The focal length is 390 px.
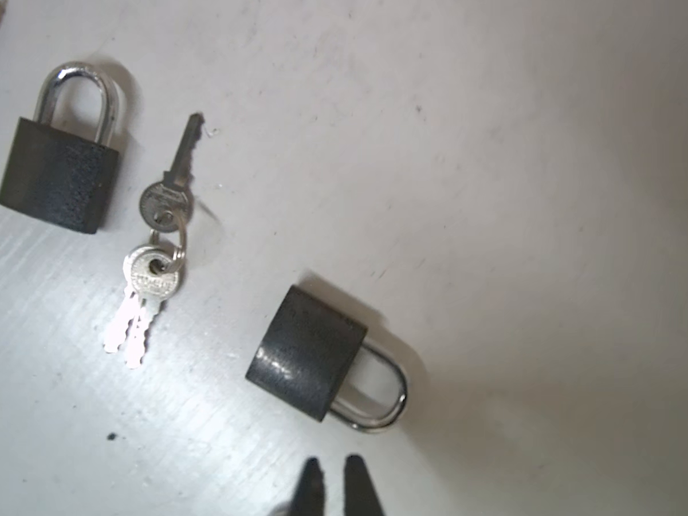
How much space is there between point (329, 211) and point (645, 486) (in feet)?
0.441

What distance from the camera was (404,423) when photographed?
0.131 meters

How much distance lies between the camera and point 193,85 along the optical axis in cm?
13.2

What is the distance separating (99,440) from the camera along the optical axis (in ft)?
0.440

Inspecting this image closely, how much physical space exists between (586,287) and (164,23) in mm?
166

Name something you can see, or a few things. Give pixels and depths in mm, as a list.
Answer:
- small padlock (310, 361): 121 mm

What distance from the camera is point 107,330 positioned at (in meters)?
0.134

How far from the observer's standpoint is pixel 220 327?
0.435 feet

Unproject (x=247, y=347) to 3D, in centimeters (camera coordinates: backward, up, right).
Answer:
(-13.3, -2.9, -3.3)

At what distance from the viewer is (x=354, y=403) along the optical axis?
0.132m

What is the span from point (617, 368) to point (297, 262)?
4.36 inches

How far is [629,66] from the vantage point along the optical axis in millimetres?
128

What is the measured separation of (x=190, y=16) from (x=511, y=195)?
12.4 centimetres

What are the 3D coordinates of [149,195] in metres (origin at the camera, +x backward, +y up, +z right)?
(-0.128, 0.020, -0.066)

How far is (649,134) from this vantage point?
0.421 ft
